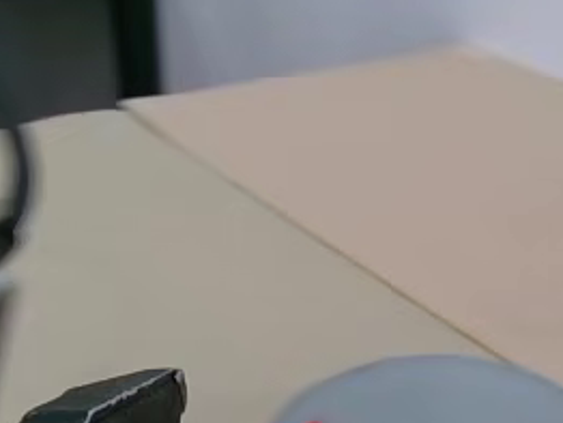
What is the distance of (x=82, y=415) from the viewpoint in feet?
0.251

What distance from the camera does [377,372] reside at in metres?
0.127

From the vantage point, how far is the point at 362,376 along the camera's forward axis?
12.7 centimetres

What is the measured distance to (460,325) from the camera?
405mm

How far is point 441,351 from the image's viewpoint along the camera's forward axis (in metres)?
0.398

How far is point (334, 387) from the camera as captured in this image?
12.5 cm

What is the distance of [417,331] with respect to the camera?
40.4 cm

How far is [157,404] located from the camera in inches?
3.69
